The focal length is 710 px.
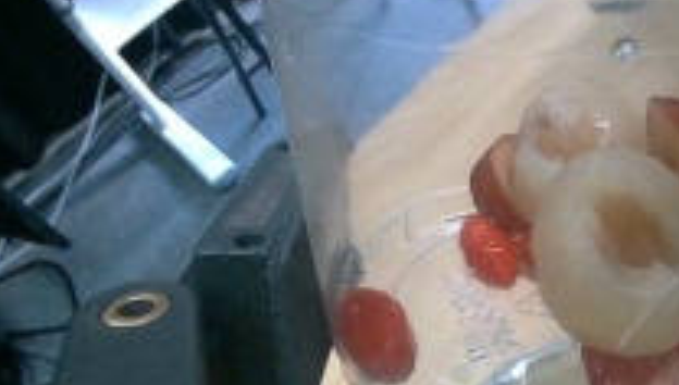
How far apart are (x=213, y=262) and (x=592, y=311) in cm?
3.9

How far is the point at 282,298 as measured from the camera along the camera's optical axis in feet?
0.257

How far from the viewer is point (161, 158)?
1.842 metres

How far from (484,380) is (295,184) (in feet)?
0.107

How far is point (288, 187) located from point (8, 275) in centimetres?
187.0

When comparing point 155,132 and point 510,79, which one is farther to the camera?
point 155,132

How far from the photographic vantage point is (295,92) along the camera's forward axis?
7.1 cm

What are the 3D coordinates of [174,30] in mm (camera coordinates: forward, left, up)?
(2045, 447, 451)

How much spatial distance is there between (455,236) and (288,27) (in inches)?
1.02

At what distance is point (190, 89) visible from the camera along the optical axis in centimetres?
198.1

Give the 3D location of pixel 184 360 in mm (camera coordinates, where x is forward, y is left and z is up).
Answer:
(66, 13, -15)

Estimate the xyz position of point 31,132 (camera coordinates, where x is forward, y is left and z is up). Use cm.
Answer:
(205.7, 81.9, 16.7)

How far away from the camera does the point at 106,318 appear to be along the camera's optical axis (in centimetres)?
7.3

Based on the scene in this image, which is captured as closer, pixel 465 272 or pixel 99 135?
pixel 465 272

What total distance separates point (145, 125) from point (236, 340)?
1.982 m

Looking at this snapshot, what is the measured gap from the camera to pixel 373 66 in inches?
2.47

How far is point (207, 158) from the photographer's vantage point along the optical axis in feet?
5.506

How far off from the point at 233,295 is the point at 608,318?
0.039 meters

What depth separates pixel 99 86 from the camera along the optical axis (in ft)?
6.596

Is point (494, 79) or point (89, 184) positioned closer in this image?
point (494, 79)

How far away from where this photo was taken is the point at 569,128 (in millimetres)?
61
